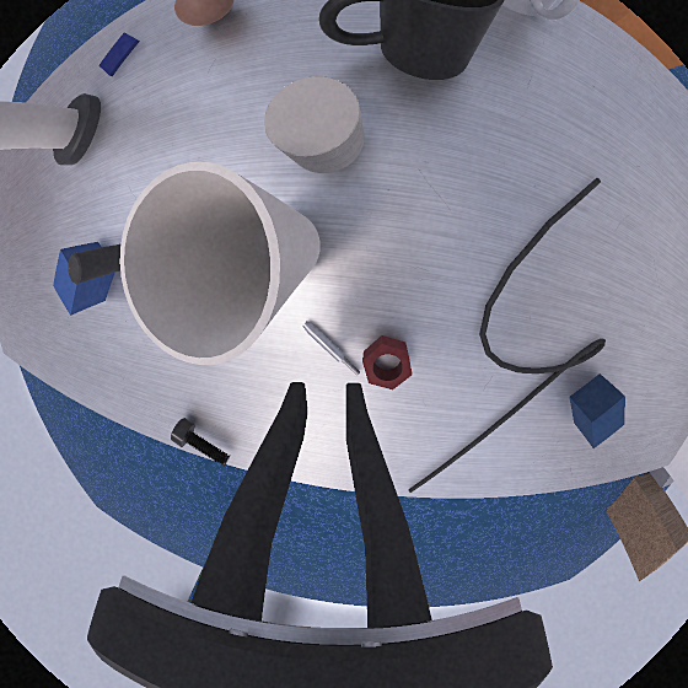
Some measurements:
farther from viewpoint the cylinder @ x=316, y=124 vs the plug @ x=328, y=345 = plug
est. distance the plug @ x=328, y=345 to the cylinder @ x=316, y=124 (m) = 0.144
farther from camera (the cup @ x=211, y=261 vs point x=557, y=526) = point x=557, y=526
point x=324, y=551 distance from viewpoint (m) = 1.876
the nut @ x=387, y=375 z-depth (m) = 0.200
